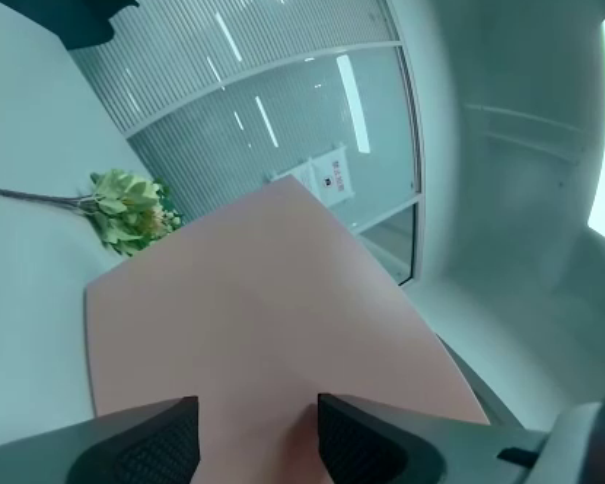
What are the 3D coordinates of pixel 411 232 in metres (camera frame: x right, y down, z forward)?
(1.044, -0.115, 2.102)

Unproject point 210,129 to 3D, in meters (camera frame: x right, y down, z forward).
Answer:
(-0.422, -0.572, 0.999)

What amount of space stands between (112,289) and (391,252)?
227.3 cm

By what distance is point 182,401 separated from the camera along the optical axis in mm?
62

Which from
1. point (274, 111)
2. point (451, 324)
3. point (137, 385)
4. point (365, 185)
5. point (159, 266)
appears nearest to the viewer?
point (137, 385)

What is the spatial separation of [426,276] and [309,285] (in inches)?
104.37

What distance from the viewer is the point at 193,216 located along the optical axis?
3.655ft

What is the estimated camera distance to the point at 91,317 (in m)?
0.13

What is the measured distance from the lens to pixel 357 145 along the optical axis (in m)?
1.40

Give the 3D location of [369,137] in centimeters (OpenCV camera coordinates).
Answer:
(43.6, -67.2, 141.4)

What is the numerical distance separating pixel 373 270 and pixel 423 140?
186.0 centimetres

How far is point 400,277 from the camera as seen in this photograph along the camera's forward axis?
2341 mm

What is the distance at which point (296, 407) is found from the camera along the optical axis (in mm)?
88

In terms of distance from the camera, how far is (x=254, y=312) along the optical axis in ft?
0.38

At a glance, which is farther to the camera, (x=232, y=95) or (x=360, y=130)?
(x=360, y=130)

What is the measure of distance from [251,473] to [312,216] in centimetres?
15.6

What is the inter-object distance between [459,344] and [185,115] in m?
2.63

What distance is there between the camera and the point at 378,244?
2.06m

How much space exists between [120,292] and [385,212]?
177.9cm

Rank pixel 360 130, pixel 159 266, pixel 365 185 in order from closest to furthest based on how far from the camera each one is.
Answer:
pixel 159 266 → pixel 360 130 → pixel 365 185

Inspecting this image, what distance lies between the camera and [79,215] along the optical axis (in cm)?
19.9

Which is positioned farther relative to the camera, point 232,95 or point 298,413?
point 232,95

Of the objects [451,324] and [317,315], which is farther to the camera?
[451,324]
